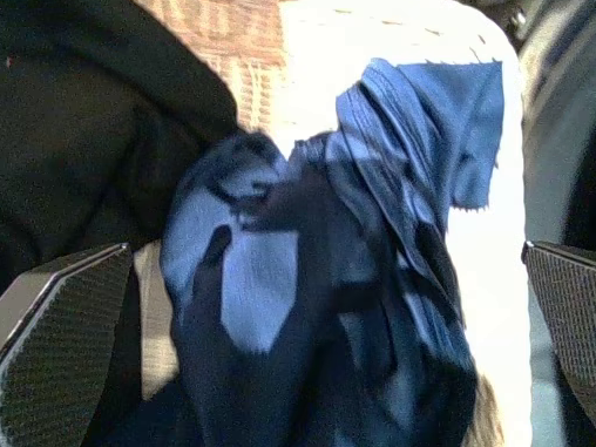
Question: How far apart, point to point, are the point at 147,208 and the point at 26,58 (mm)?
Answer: ~82mm

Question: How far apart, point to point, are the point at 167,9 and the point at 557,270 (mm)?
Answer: ~193mm

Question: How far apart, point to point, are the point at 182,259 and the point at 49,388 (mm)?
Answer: ~142mm

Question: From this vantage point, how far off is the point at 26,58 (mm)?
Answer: ~188mm

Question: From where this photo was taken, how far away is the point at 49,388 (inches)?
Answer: ~2.9in

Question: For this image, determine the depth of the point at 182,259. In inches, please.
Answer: ~8.4in

